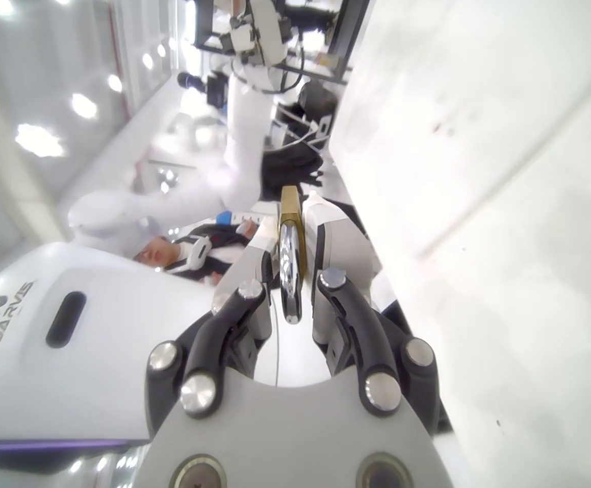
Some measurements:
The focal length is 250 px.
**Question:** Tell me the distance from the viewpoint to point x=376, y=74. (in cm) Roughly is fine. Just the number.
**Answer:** 41

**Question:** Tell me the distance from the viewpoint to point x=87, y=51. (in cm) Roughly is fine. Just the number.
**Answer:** 346

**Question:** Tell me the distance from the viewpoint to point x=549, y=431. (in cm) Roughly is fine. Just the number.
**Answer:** 15

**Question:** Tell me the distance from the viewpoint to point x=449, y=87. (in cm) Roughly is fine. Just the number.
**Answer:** 25

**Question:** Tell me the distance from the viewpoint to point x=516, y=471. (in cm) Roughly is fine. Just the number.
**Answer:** 17

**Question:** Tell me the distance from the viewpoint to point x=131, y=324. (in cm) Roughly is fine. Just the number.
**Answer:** 31

